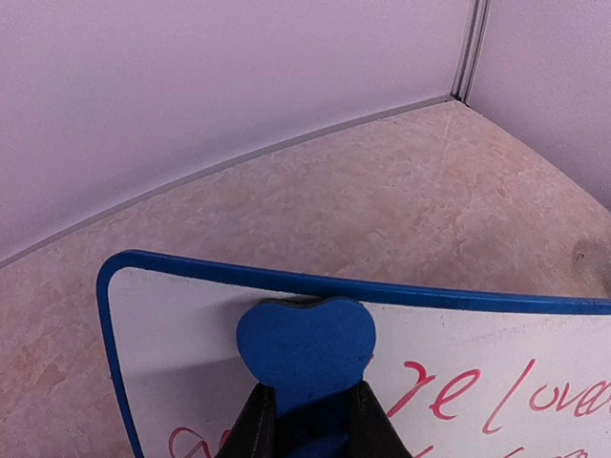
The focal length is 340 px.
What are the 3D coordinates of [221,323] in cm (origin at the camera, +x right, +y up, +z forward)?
(-2.9, -3.2, 10.9)

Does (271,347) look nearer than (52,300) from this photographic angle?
Yes

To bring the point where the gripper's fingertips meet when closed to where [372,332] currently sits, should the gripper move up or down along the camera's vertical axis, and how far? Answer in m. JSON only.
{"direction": "up", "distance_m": 0.023}

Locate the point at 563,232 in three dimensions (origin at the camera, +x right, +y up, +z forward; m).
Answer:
(0.356, -0.004, 0.373)

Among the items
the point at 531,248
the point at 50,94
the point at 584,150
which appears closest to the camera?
the point at 50,94

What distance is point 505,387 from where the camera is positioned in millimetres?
102

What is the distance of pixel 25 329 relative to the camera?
0.894 ft

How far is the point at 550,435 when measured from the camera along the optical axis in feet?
0.337

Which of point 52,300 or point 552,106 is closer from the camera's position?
point 52,300

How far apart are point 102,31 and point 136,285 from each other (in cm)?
32.9

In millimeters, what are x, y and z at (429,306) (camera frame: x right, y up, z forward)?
(40, -25, 103)

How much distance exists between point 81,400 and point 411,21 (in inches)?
27.23

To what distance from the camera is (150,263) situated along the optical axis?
110mm

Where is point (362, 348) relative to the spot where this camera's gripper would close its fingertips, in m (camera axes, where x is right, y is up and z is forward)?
(0.014, 0.018, -0.007)

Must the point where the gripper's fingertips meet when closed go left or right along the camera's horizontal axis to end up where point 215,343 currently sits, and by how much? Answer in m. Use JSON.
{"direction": "left", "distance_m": 0.033}

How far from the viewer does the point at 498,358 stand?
101mm

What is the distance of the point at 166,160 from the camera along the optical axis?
0.435 metres

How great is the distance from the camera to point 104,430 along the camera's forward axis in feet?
0.714

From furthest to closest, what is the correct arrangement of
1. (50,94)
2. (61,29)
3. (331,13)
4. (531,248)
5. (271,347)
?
(331,13) > (531,248) > (50,94) > (61,29) > (271,347)

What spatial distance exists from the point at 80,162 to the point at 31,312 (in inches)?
7.71

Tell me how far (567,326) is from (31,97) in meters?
0.480

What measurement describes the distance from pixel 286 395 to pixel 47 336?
33.4cm

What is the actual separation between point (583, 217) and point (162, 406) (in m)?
0.565

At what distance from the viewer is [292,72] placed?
44.9cm

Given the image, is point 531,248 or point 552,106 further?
point 552,106

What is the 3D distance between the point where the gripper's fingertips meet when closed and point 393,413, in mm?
36

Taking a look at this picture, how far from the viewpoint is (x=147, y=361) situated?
0.111 meters
